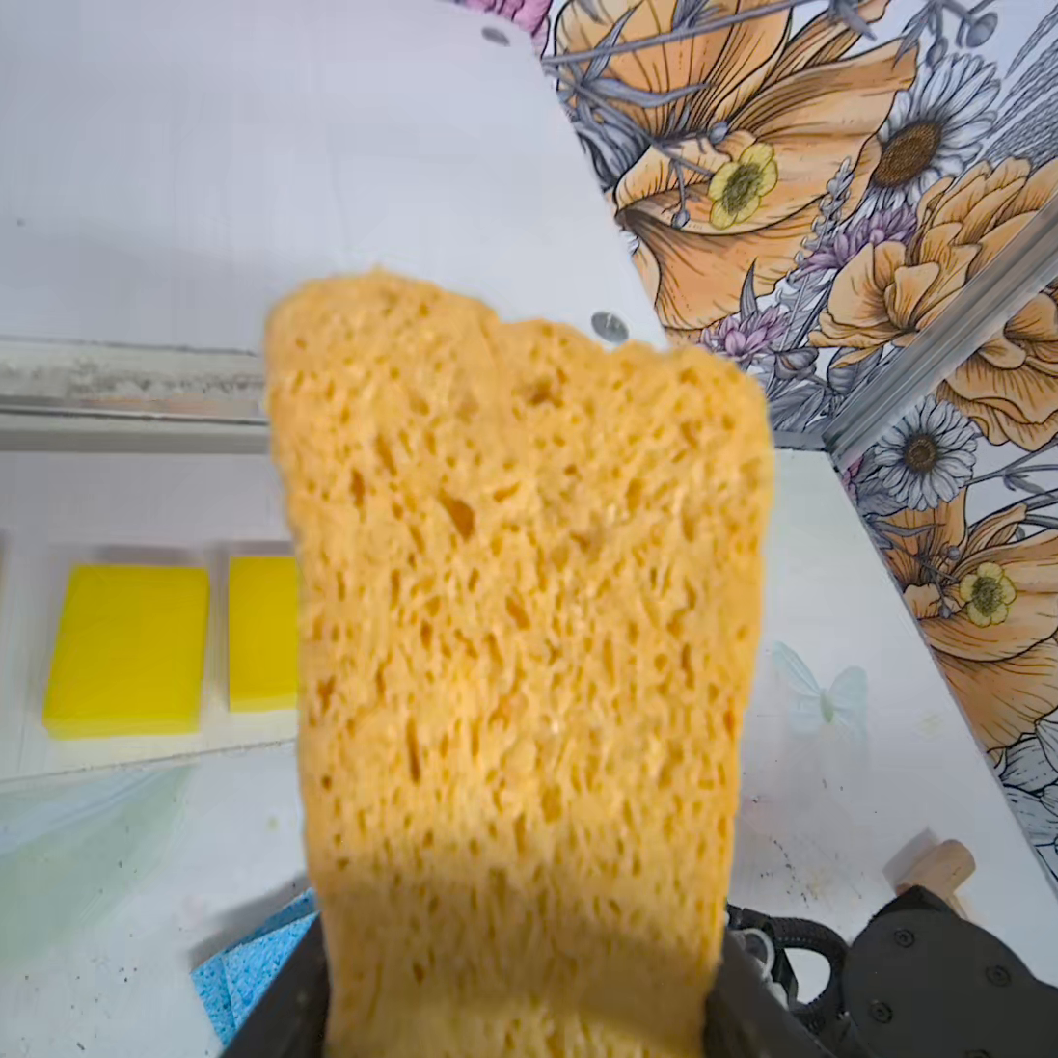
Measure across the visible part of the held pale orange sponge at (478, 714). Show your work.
Actual size ≈ 4.9 cm
Opposite edges: (300, 714), (744, 714)
Size in the image = 744 - 300 = 444 px
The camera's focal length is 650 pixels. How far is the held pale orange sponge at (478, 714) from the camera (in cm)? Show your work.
Distance = focal length · actual size / size in the image = 650 · 4.9 / 444 = 7.2 cm
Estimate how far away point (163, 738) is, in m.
0.360
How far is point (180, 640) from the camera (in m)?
0.361
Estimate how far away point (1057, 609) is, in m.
0.642
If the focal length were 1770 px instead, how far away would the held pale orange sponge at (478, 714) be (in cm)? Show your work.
Distance = focal length · actual size / size in the image = 1770 · 4.9 / 444 = 19.5 cm
